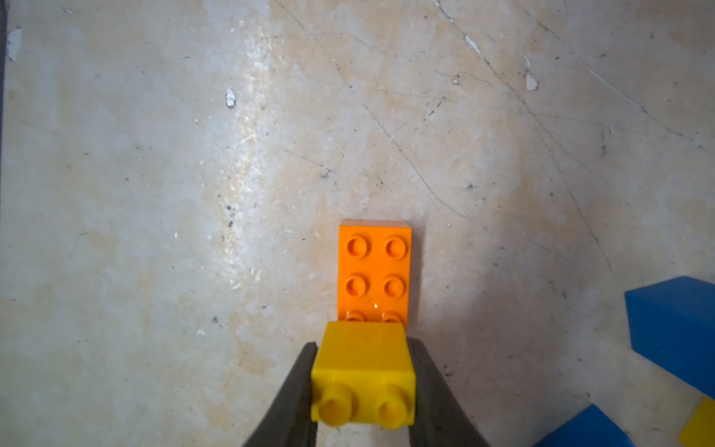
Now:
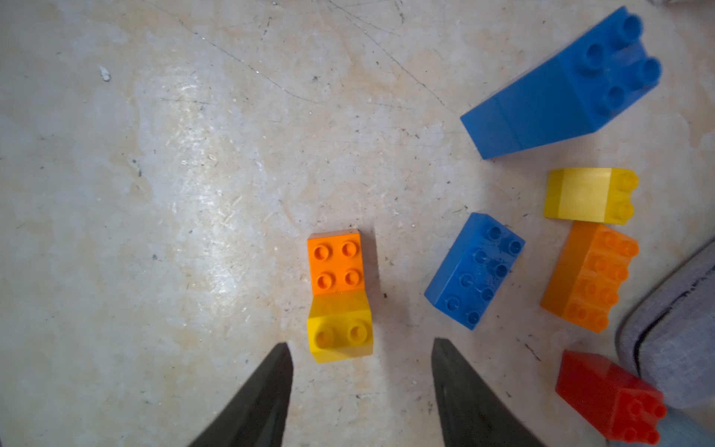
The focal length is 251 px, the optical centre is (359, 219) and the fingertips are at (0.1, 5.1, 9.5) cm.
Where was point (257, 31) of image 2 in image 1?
[422, 109]
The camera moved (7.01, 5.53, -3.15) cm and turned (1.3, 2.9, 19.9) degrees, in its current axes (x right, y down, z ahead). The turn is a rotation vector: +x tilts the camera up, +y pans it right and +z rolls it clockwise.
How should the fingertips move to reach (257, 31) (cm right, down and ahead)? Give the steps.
Match in image 1: (422, 109)
Lens distortion: small
With the camera's turn undone = (422, 109) rotated by (-1.3, -2.9, -19.9) degrees = (369, 104)
Shift in x = 369 - 257 = 112 px
Pixels from centre = 369 - 359 = 10 px
Depth = (focal length * move right - pixels from centre * move ahead) / shift = (251 * 7.01 - 10 * (-3.15)) / 112 = (1759.51 - (-31.5)) / 112 = 1791.01 / 112 = 16.0 cm
Right of the camera ~ -6.5 cm
Down from the camera ~ -11.2 cm
Offset = (right, down, depth) - fingertips = (-6.5, -11.2, 16.0) - (0.1, 5.1, 9.5) = (-6.6, -16.3, 6.5) cm
Would closing now pinch that exact spot? no
